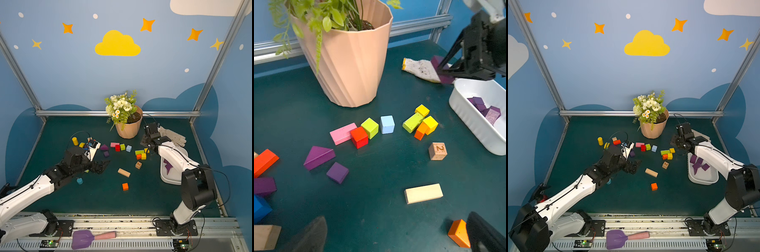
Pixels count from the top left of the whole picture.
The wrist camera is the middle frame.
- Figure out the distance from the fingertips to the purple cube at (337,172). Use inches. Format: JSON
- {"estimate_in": 8.3}
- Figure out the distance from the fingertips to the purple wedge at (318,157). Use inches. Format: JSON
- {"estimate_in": 9.1}
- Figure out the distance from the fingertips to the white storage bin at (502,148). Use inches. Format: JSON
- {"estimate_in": 14.1}
